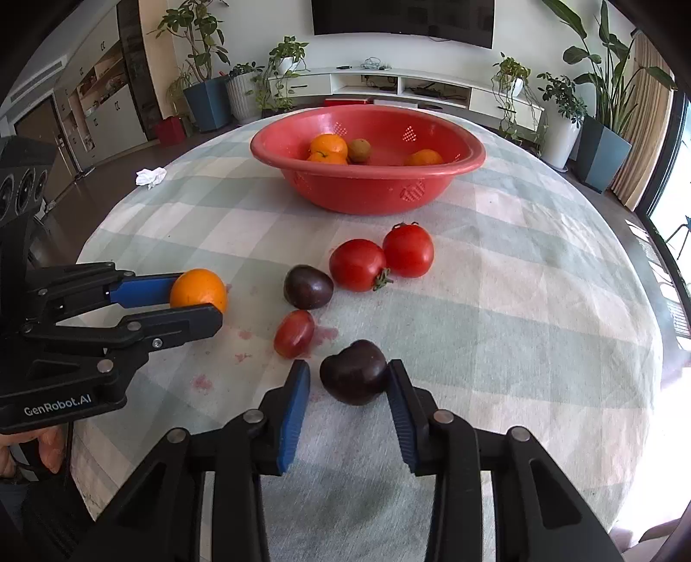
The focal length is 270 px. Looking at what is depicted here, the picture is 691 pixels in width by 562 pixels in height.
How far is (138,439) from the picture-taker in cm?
10.2

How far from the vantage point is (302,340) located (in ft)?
0.43

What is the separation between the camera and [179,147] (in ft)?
5.99

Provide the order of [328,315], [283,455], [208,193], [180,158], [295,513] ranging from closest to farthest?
[283,455], [295,513], [328,315], [208,193], [180,158]

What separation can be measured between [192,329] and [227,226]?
0.12m

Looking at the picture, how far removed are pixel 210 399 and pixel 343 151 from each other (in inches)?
9.18

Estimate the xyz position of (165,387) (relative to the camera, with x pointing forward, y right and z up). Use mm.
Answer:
(122, -105, -50)

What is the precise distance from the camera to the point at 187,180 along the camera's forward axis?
0.27m

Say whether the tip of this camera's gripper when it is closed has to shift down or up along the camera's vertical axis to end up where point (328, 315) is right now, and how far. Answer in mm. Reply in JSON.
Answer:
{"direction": "up", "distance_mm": 28}

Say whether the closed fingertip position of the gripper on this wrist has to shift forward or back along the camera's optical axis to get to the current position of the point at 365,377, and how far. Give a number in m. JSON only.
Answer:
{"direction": "back", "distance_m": 0.022}

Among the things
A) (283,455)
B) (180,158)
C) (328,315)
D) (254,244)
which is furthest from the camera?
(180,158)

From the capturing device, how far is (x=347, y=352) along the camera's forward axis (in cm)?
11.3

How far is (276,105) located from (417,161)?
2123 millimetres

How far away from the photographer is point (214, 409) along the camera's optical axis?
0.385 feet

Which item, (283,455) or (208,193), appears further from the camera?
(208,193)

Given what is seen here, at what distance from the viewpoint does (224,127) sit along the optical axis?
75.94 inches

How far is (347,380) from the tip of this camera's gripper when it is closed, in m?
0.02

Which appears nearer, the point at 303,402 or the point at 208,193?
the point at 303,402

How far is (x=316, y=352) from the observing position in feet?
0.45

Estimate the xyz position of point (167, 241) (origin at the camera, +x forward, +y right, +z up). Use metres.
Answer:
(0.196, -0.161, 0.054)

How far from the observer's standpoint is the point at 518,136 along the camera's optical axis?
134.4 cm

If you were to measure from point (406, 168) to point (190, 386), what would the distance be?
0.574ft

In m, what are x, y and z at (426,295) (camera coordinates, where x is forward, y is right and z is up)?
(0.156, 0.048, 0.003)

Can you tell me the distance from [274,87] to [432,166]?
2156 millimetres

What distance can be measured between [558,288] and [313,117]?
0.921 ft

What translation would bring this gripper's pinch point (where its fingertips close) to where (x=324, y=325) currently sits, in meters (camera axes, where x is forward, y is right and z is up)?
(0.017, -0.013, 0.023)

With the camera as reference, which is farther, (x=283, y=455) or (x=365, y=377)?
(x=365, y=377)
